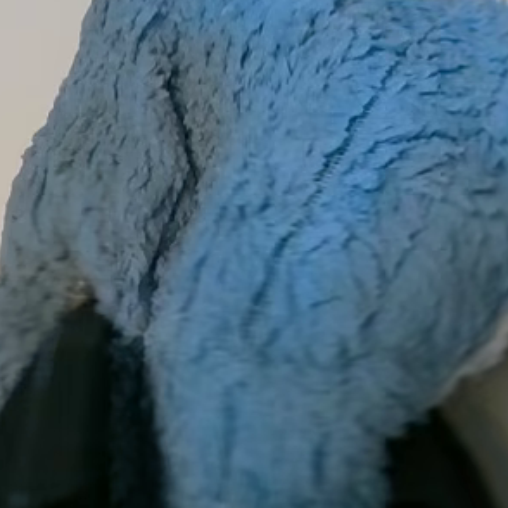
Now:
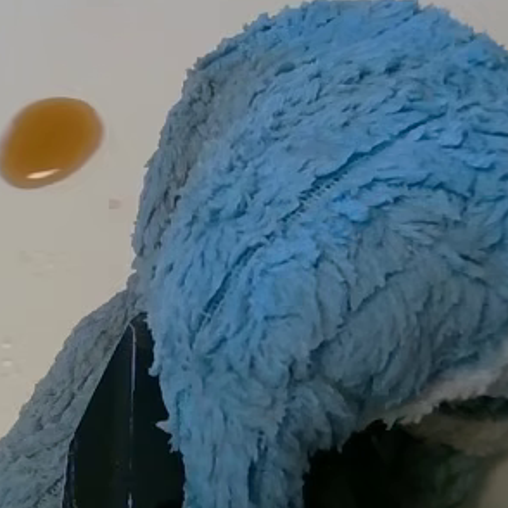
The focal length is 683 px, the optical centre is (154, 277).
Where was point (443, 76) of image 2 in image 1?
moved
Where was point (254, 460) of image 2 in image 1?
moved
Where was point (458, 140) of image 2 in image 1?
moved
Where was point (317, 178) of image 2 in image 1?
moved
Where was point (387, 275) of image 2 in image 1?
moved
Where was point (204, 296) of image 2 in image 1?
moved
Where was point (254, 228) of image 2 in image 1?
moved
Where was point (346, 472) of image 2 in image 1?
on the gripper
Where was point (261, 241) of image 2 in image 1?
moved
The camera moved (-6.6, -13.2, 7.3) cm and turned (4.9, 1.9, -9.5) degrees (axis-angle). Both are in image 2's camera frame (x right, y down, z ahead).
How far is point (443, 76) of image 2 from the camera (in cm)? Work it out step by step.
Match in image 1: it moved, so can't triangulate
Estimated depth ≈ 8.1 cm
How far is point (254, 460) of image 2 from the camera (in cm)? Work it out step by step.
Match in image 1: it moved, so can't triangulate
Estimated depth ≈ 7.3 cm
